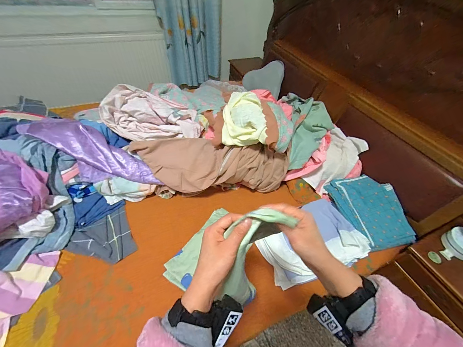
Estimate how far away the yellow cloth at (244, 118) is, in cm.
88.6
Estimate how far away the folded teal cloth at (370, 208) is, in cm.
90.4
